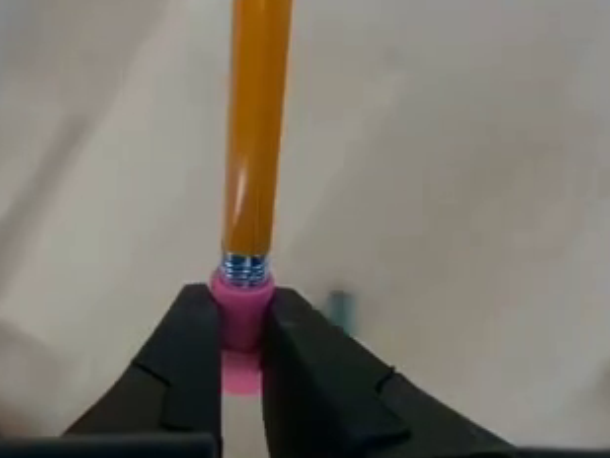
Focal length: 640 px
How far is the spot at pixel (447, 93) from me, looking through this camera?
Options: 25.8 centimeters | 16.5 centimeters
25.8 centimeters

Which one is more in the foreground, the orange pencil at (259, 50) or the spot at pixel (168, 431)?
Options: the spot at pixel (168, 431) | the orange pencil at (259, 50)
the spot at pixel (168, 431)

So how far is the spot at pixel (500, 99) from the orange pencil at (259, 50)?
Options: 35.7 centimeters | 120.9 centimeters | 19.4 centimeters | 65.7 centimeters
19.4 centimeters

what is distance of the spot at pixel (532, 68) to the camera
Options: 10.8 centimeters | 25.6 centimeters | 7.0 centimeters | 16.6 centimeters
25.6 centimeters

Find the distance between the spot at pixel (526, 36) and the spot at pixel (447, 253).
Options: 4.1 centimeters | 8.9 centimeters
8.9 centimeters

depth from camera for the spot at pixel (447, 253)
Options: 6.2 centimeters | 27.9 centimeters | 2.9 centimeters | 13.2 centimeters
27.9 centimeters

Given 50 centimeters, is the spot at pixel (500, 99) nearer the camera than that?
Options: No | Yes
Yes

